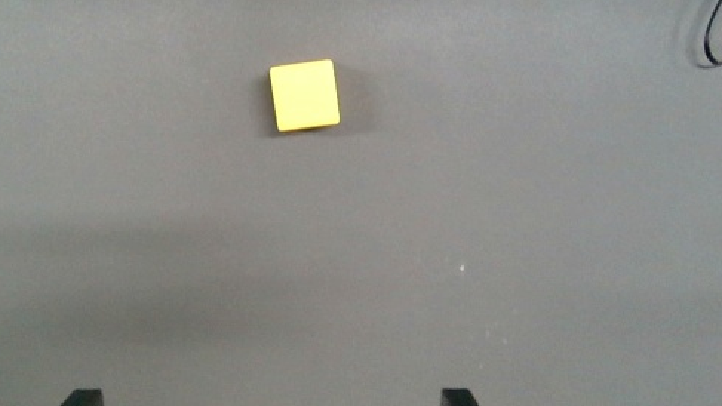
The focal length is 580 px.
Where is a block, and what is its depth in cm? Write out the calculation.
Position in the image: (303, 97)
Edges: (300, 63), (309, 130)
Apparent size = √((309 − 300)² + (130 − 63)²) = 68 px
True size ≈ 5.3 cm
Distance from the camera = focal length × true size / apparent size = 580 × 5.3 / 68 = 45.2 cm
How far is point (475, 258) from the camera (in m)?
0.533
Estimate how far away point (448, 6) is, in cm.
48.2
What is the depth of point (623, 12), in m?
0.481
